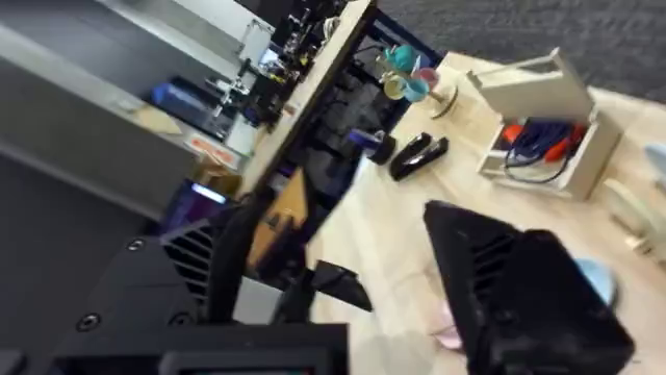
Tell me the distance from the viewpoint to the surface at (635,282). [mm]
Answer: 407 mm
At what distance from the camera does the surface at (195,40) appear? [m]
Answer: 5.595 m
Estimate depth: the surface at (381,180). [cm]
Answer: 107.4 cm
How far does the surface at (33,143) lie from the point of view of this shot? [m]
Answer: 2.266 m
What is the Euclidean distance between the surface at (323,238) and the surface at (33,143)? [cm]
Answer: 208.6 cm
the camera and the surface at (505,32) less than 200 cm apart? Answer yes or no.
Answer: no
